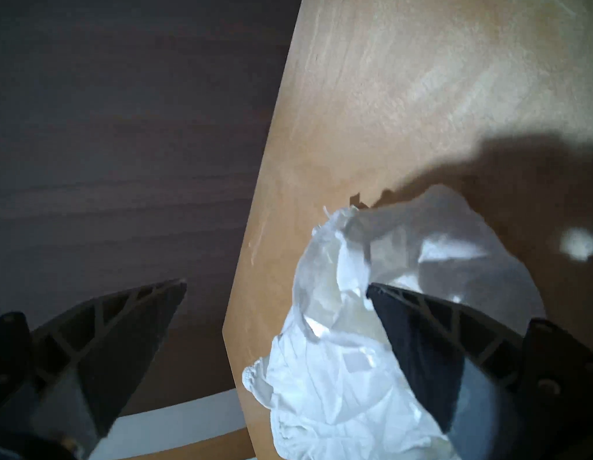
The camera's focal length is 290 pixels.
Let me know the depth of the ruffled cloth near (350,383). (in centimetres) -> That's 19.4 centimetres.
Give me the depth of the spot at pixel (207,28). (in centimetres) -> Estimated at 59.7 centimetres.
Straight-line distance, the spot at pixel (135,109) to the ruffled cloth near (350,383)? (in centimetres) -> Roughly 80.7 centimetres in a straight line.
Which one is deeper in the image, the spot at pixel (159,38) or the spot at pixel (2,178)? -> The farther one is the spot at pixel (2,178).
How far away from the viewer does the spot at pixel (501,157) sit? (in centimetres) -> Roughly 9.9 centimetres from the viewpoint.
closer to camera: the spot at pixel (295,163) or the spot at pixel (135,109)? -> The spot at pixel (295,163) is nearer the lens.
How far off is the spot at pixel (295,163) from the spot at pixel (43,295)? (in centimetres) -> 159.0 centimetres or so.
